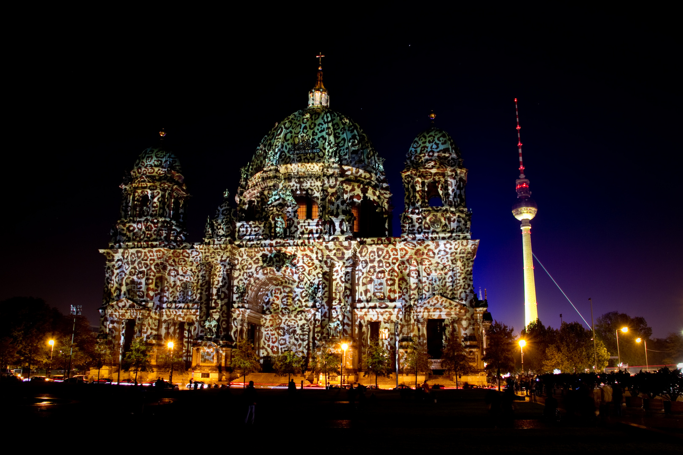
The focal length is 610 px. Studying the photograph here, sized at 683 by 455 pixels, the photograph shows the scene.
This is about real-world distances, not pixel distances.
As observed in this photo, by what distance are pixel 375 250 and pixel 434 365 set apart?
1117 centimetres

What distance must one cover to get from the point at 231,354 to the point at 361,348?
446 inches

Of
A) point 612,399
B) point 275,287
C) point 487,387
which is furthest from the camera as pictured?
point 275,287

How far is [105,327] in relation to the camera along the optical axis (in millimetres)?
56125

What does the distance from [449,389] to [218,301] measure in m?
21.4

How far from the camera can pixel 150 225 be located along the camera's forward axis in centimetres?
5825

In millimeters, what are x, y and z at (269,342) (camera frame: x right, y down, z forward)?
(-6792, 10831, 57062)

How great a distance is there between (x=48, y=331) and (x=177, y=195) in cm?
2276

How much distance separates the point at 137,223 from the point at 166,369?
14.3 meters

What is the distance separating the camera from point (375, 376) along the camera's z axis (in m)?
48.1

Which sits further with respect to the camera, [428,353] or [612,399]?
[428,353]

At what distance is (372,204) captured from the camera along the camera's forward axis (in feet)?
206

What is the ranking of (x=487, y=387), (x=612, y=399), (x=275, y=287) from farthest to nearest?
(x=275, y=287) → (x=487, y=387) → (x=612, y=399)

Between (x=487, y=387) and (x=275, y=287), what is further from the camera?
(x=275, y=287)

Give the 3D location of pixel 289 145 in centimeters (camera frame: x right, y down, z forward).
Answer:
(-526, -831, 6191)

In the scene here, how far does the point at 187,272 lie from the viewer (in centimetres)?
5784

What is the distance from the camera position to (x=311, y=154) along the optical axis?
60.2 m

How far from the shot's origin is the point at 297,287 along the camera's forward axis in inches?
2215

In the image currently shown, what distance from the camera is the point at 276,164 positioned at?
61469 millimetres

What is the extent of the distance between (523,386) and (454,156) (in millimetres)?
20733

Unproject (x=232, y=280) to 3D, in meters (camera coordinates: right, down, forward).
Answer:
(-9.85, 4.80, 55.09)

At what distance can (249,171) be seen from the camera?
6556cm

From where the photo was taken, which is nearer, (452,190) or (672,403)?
(672,403)
